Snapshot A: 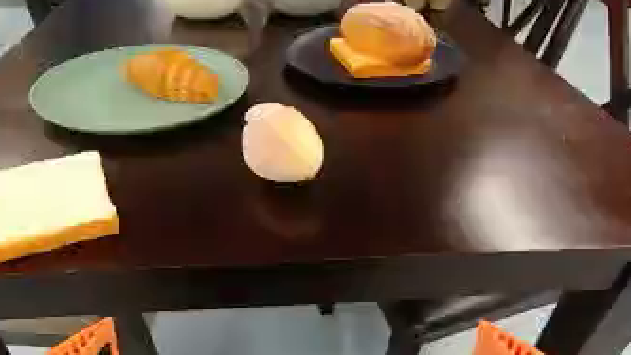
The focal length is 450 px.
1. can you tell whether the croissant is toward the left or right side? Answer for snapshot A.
Left
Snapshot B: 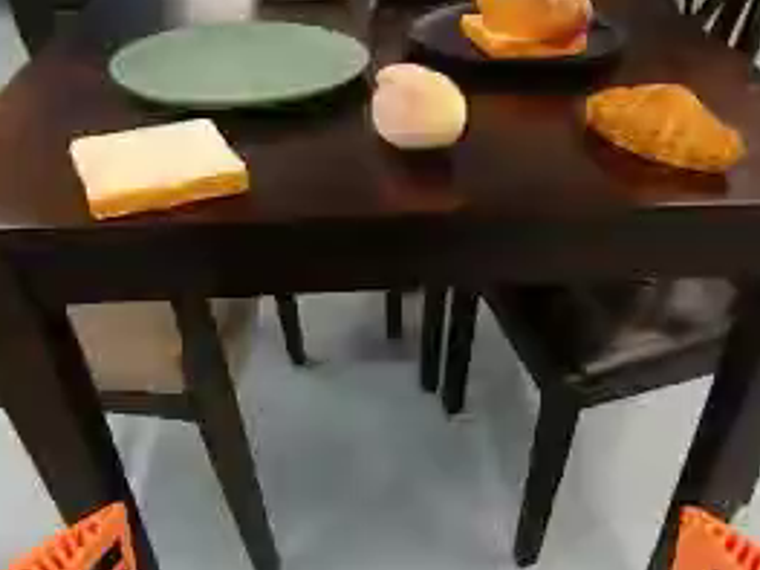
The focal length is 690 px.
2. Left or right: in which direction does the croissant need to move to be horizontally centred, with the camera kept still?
Left
